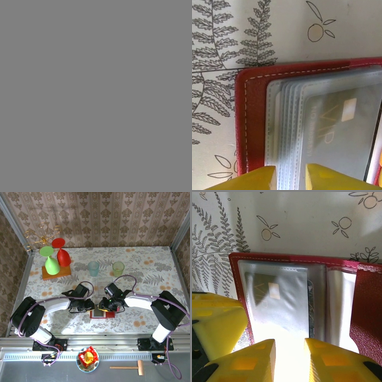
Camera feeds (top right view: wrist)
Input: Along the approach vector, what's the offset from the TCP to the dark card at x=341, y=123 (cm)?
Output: 1.9 cm
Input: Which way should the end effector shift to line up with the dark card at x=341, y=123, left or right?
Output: right
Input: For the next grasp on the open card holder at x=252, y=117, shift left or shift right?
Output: left
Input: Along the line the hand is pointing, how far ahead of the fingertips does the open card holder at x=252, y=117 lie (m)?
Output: 0.005 m
